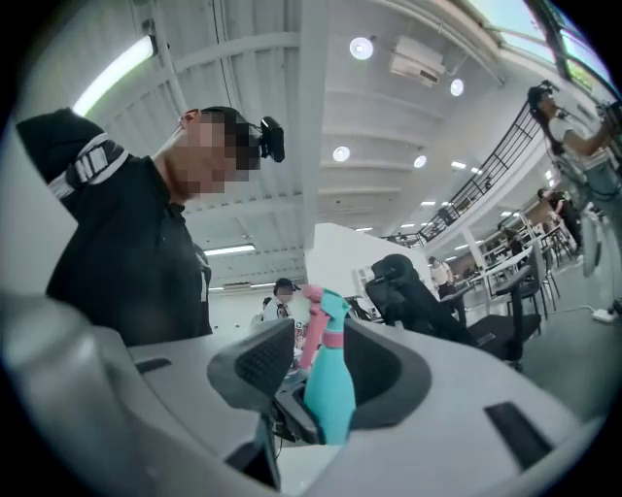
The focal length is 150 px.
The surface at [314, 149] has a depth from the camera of 1418 mm.
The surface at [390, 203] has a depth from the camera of 5864 mm.
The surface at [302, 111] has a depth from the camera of 1045 mm.
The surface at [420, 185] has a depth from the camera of 4809 mm.
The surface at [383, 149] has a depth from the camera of 4026 mm.
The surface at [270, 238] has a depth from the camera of 3268 mm.
